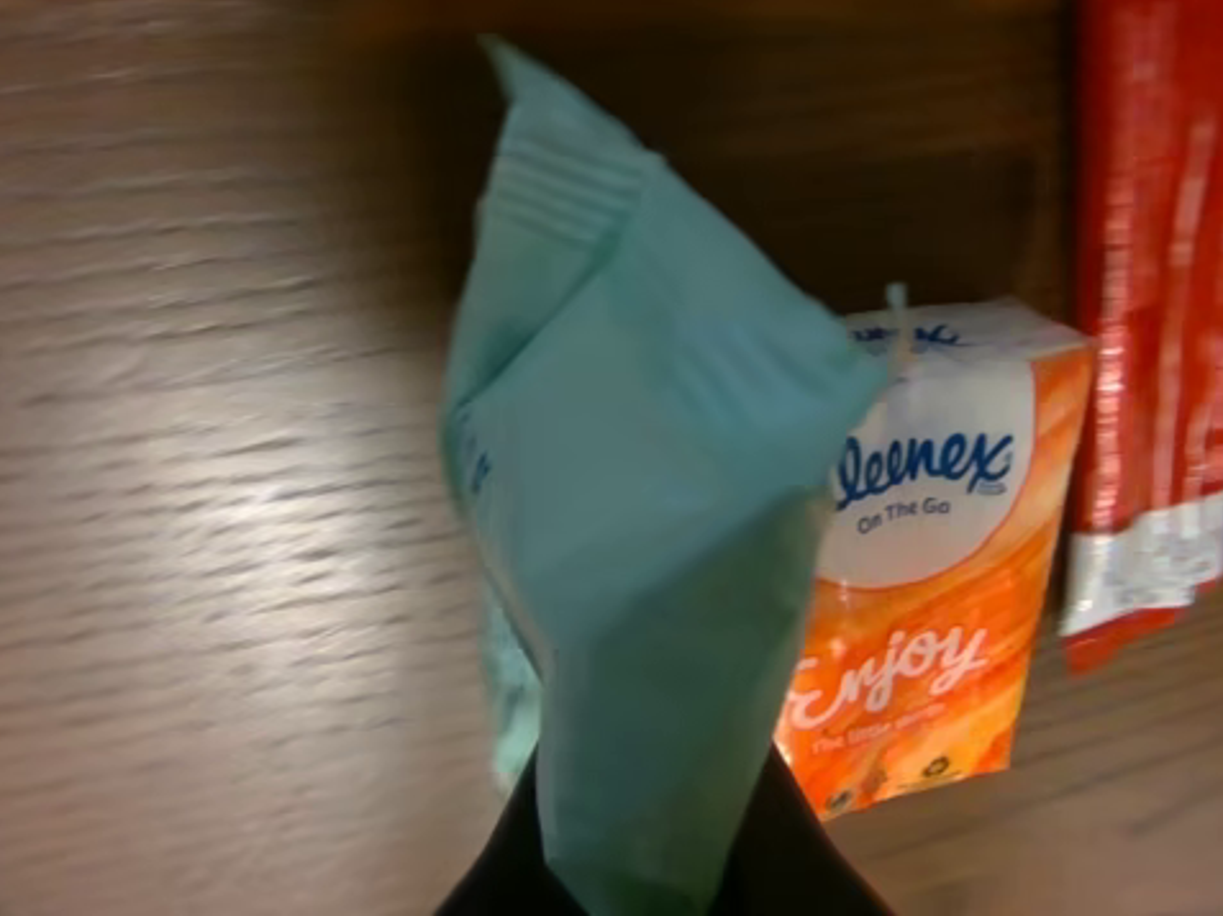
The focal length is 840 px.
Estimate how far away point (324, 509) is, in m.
0.116
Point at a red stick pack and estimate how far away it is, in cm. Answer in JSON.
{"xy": [1167, 301], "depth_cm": 11.8}
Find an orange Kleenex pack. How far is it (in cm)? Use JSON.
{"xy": [949, 583], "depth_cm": 11.1}
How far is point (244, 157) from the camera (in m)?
0.095
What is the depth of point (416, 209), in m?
0.101
